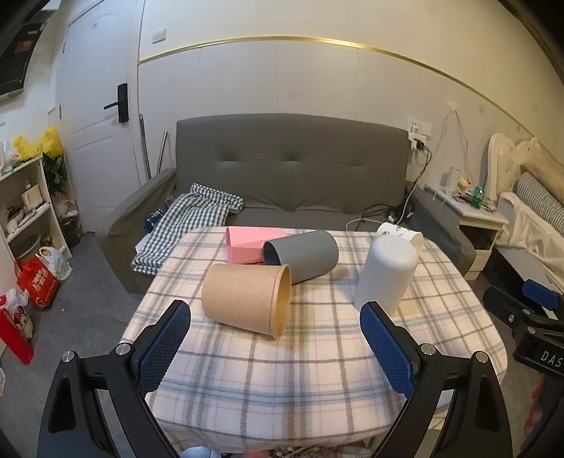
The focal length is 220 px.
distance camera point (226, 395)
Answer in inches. It's 6.8 inches away.
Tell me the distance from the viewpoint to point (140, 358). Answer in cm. Point (140, 358) sits about 5.7 centimetres away.
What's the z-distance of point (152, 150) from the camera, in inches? Approximately 41.6 inches.
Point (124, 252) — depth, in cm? 67.1 centimetres from the camera.
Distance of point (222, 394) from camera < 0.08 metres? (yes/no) no
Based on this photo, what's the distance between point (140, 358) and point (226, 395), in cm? Somewhere around 16.8 centimetres.
